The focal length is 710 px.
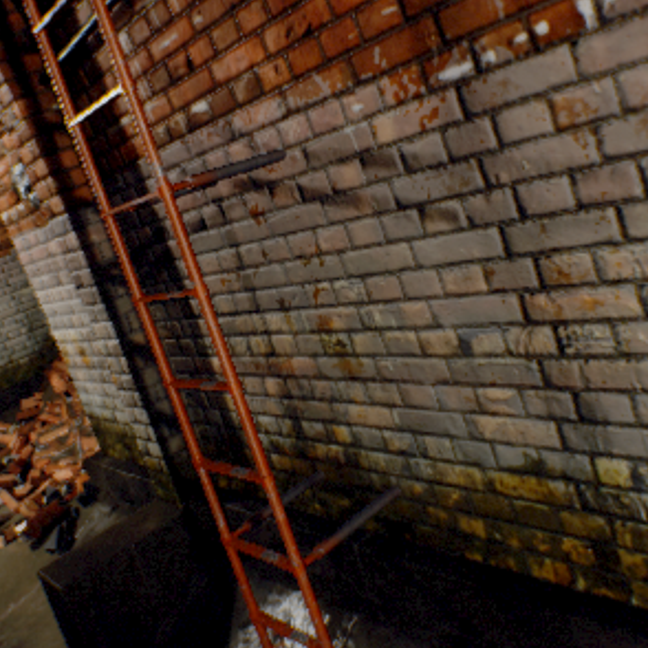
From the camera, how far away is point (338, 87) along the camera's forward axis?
2.01 meters

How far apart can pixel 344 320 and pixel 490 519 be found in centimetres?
78

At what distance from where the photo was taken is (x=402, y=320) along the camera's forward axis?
2219 mm

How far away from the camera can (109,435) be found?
4.63m

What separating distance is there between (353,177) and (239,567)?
4.87 feet

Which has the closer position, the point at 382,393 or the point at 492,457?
the point at 492,457

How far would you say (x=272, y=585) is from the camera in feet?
10.2

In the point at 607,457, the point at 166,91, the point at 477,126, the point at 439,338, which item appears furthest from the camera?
the point at 166,91

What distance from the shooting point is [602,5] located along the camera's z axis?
56.1 inches

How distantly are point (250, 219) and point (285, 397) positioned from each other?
76cm

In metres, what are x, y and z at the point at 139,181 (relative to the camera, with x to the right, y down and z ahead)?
(-0.82, -0.64, 3.05)

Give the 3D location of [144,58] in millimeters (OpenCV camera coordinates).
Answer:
(-694, -1024, 2620)

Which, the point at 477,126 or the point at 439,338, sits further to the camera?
the point at 439,338

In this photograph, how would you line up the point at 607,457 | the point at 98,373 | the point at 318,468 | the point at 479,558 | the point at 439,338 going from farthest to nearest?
the point at 98,373 → the point at 318,468 → the point at 479,558 → the point at 439,338 → the point at 607,457

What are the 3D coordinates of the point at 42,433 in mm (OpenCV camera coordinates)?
(-3049, 1156, 7558)

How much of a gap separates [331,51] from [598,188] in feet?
2.77

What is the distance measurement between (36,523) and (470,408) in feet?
11.3

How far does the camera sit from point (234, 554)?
103 inches

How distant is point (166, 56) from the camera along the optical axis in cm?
252

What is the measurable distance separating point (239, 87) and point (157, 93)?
0.51 meters

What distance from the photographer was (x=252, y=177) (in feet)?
8.10

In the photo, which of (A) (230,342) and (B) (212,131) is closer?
(B) (212,131)

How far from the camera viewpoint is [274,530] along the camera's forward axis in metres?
3.16
